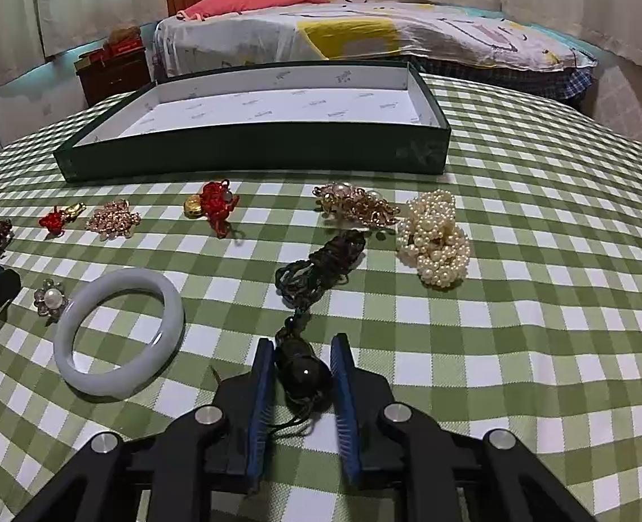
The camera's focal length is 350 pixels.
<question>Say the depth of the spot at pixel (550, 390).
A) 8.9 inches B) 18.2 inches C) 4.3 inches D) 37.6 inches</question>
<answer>C</answer>
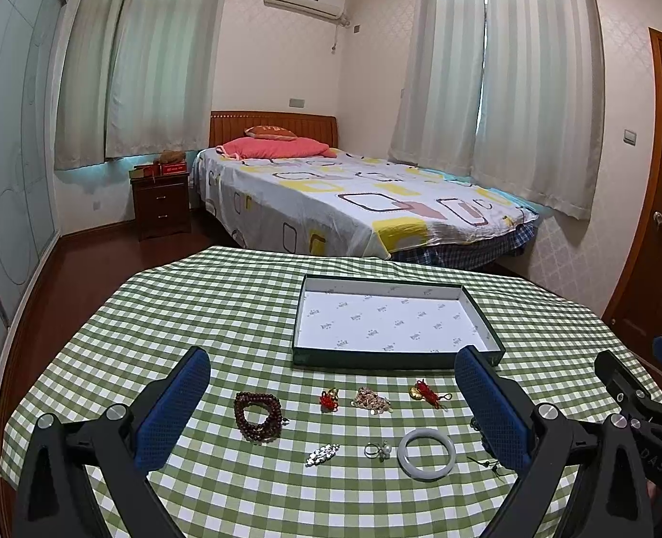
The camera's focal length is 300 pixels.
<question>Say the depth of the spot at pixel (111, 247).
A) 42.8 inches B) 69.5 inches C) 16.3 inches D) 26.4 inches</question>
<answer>B</answer>
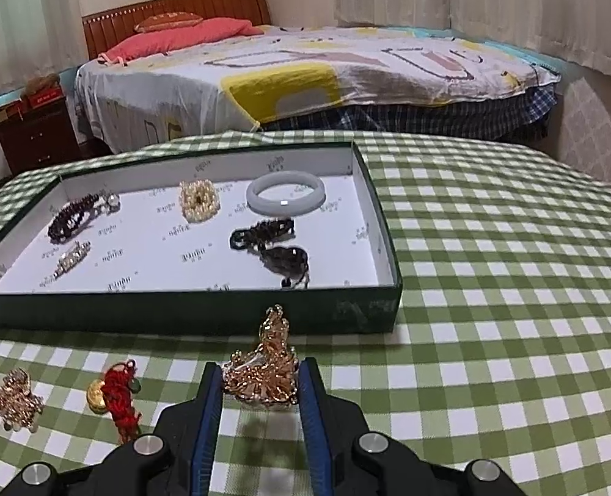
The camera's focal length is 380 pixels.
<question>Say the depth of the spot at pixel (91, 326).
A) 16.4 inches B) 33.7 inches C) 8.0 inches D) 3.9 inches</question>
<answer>C</answer>
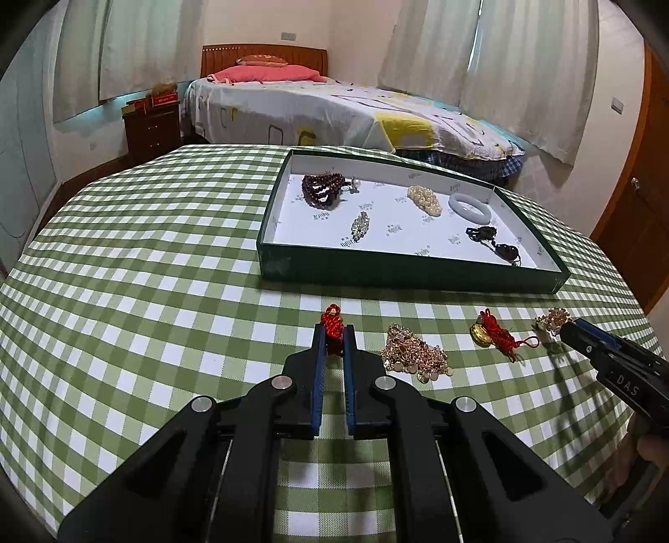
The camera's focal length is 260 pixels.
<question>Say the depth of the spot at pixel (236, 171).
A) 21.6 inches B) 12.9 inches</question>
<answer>B</answer>
